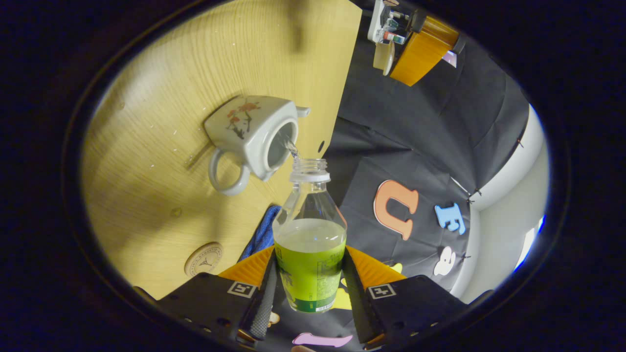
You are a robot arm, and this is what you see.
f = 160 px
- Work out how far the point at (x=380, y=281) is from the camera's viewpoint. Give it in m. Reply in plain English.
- That's 0.074 m.
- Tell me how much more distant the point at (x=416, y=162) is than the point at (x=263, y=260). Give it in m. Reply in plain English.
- 0.878 m, approximately.
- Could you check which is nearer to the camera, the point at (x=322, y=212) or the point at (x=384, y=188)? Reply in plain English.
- Going with the point at (x=322, y=212).
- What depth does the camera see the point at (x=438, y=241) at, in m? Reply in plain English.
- I'd estimate 0.713 m.
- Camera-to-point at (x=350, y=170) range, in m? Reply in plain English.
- Around 0.817 m.
